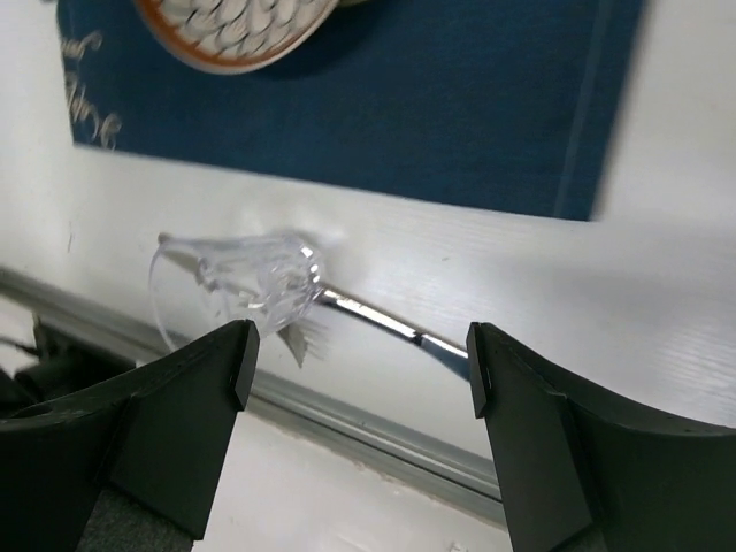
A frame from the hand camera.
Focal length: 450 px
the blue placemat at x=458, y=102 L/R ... right
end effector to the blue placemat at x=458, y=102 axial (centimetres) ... 15.6
